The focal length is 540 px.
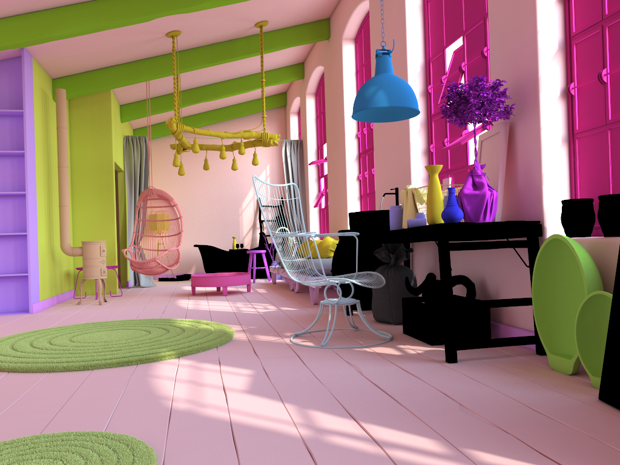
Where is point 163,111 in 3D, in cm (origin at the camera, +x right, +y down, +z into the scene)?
(-263, -229, 965)

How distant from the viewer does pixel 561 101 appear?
3341 millimetres

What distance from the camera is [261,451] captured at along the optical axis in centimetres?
190

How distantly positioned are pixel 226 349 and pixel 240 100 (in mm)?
8892

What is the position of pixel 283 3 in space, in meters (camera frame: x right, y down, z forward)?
(-0.35, -3.12, 7.12)

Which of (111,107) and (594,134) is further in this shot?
(111,107)

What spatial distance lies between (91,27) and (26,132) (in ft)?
4.94

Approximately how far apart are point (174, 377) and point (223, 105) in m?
9.47

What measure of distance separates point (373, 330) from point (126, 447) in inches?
90.4

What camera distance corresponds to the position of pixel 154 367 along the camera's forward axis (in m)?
3.25

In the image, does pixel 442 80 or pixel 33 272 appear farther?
pixel 33 272

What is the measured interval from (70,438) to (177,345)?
1649 millimetres

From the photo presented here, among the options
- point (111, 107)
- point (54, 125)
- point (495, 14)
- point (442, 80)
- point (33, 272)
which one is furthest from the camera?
point (111, 107)

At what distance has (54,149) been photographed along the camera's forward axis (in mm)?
7366

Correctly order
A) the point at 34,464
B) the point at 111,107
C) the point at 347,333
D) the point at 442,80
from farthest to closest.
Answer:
the point at 111,107 → the point at 442,80 → the point at 347,333 → the point at 34,464

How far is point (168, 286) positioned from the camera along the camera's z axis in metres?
9.74

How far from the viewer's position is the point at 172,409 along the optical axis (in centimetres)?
241

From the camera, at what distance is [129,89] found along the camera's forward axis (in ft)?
28.9

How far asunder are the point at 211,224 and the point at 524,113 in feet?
30.3

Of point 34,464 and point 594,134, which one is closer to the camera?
point 34,464

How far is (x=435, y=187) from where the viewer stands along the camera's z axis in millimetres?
3441

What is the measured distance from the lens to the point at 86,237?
8.35 m

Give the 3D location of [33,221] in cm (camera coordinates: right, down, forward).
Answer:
(-326, -21, 633)
